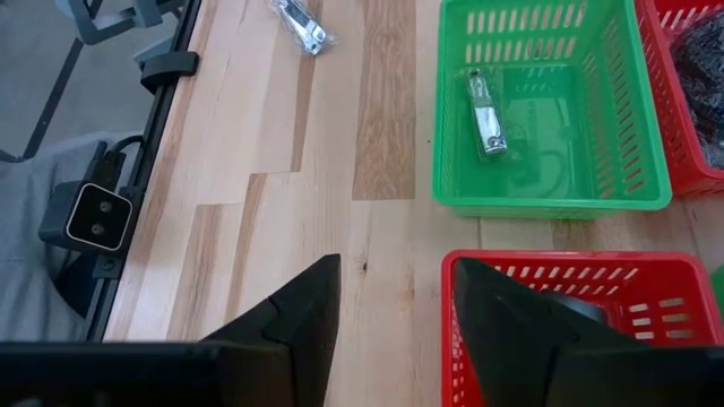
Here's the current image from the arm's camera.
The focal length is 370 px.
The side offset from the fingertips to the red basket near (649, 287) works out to 13.4 cm to the right.
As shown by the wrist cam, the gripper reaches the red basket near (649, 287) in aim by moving down.
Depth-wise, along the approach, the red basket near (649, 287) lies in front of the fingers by 6.0 cm.
